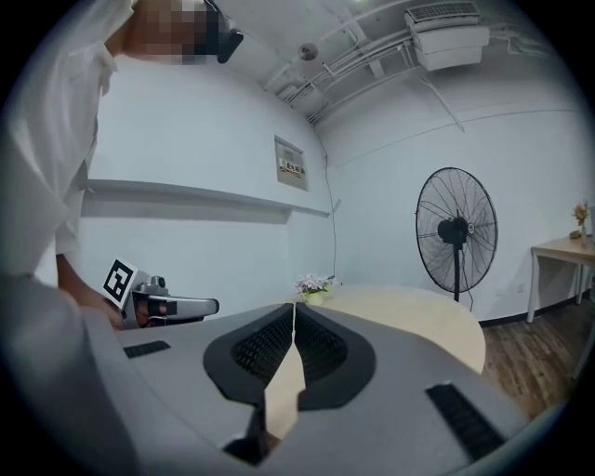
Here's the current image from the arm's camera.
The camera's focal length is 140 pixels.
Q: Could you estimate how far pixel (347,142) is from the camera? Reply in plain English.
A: The camera is 1.76 meters from pixel (347,142).
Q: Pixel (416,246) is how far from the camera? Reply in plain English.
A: Depth: 1.27 meters.
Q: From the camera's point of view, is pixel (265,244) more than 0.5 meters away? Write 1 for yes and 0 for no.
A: 1
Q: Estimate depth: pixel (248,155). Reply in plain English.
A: It's about 1.04 meters away.
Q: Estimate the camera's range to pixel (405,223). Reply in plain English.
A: Maybe 1.35 meters.
